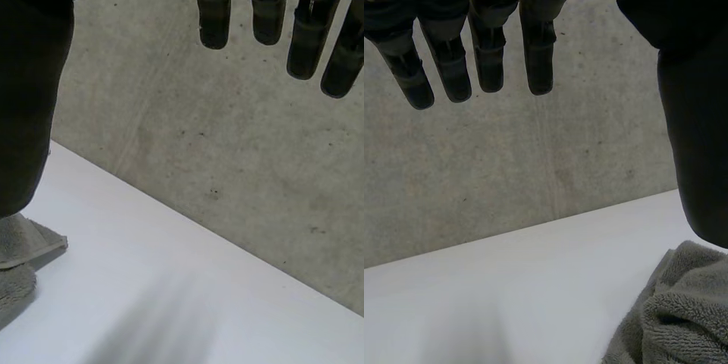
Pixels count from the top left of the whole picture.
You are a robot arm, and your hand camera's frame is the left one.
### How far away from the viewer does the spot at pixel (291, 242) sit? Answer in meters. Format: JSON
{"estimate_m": 0.673}

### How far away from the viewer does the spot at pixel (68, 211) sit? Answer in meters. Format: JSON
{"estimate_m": 0.538}

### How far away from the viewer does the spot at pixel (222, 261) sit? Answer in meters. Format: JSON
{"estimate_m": 0.611}

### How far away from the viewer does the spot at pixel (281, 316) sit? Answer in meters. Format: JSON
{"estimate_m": 0.524}

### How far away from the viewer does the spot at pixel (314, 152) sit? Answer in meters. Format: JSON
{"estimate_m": 0.628}

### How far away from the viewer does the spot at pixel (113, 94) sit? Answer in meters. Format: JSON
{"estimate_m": 0.719}

